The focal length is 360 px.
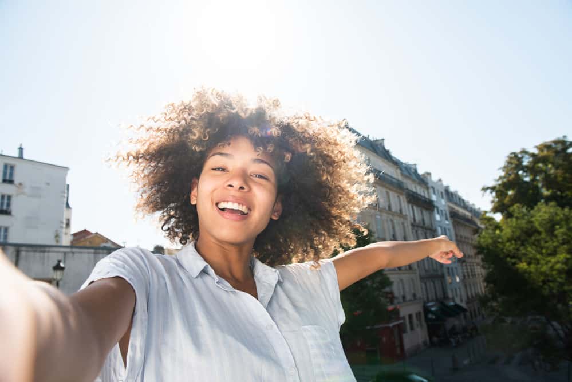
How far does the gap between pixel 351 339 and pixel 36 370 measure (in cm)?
1653

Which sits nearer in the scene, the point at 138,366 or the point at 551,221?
the point at 138,366

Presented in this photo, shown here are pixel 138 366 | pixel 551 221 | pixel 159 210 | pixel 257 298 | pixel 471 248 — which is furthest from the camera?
pixel 471 248

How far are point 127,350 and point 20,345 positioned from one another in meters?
0.68

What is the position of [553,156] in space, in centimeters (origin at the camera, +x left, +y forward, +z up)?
(-1739, 2364, 223)

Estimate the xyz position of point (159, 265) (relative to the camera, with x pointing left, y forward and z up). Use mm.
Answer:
(481, 1383, -283)

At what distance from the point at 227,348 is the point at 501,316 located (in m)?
21.5

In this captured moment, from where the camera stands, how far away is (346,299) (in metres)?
15.6

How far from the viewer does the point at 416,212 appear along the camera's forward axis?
38.3m

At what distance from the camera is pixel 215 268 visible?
69.1 inches

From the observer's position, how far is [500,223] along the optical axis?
2222 cm

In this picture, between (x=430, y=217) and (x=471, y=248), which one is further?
(x=471, y=248)

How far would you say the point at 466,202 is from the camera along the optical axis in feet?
211

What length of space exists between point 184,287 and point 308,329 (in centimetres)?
57

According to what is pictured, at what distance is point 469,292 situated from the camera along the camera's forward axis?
156 feet

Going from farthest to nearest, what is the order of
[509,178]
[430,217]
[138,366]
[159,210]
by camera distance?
[430,217], [509,178], [159,210], [138,366]

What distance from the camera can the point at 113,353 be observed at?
3.66ft

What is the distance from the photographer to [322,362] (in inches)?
59.4

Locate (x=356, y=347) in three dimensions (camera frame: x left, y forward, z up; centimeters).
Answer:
(-441, 2278, -983)

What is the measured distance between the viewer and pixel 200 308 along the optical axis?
1300 millimetres

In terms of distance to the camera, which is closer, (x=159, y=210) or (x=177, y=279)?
(x=177, y=279)

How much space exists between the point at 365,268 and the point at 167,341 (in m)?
1.42

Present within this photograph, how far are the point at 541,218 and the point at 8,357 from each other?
21453mm
